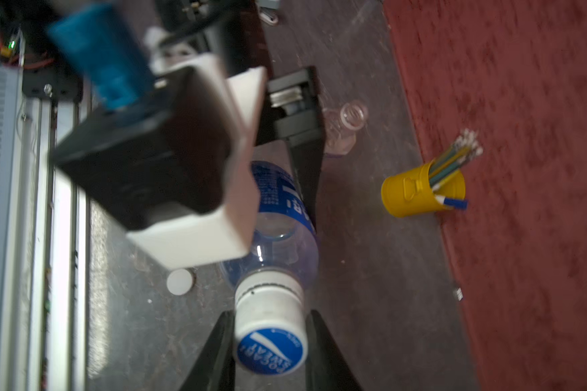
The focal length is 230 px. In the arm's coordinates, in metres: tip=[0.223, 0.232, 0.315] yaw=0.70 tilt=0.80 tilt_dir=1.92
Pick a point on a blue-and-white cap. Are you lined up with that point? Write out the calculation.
Blue-and-white cap: at (270, 347)
Going straight down, the gripper lands at: (270, 325)
Offset right in the picture: about -0.005 m
Offset up in the picture: about -0.004 m
Picture right, in the arm's axes = (cos(yaw), sin(yaw)) = (cos(0.70), sin(0.70)) = (0.765, 0.644)
Picture up, in the arm's axes = (-sin(yaw), cos(yaw)) = (-0.644, 0.765)
Move = offset right * picture right + offset up * picture up = -0.005 * (0.765, 0.644) + (-0.004) * (-0.644, 0.765) = (-0.001, -0.006) m
Goal = tip + move = (0.223, 0.232) + (-0.001, -0.006) = (0.222, 0.226) m
Distance to move = sqrt((-0.001)^2 + (-0.006)^2) = 0.006 m
Lined up (within 0.02 m)? 0.006 < 0.02, so yes
